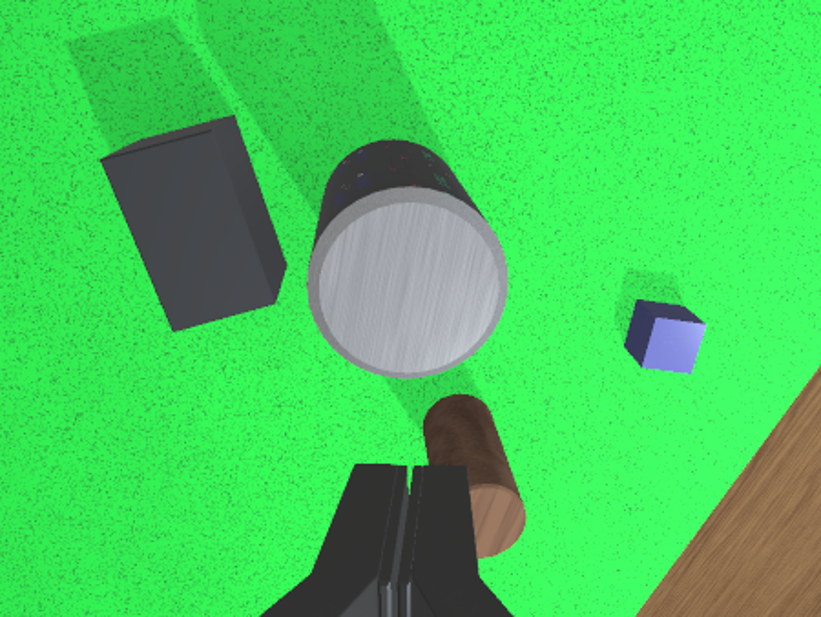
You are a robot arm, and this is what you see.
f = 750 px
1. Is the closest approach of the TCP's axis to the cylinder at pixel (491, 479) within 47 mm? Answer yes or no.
No.
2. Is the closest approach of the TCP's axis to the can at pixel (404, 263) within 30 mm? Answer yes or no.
Yes.
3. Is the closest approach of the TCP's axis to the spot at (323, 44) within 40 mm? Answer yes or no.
No.
